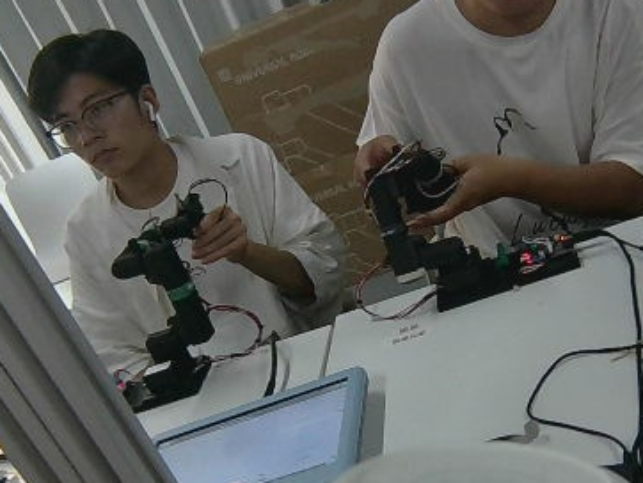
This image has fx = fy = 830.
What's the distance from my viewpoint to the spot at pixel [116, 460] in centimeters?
43.9 cm
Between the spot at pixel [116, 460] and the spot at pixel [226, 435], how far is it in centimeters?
55.0 cm
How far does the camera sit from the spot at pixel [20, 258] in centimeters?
41.2 cm
